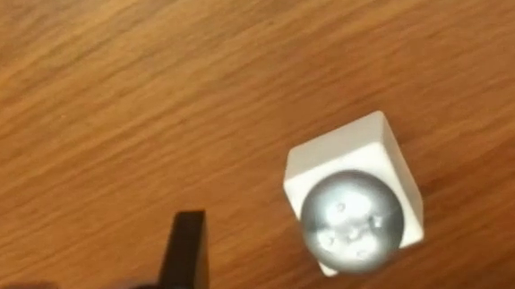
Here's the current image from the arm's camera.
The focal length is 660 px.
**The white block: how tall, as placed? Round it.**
It stands 0.05 meters high.

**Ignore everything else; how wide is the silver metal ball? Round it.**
Probably around 0.03 meters.

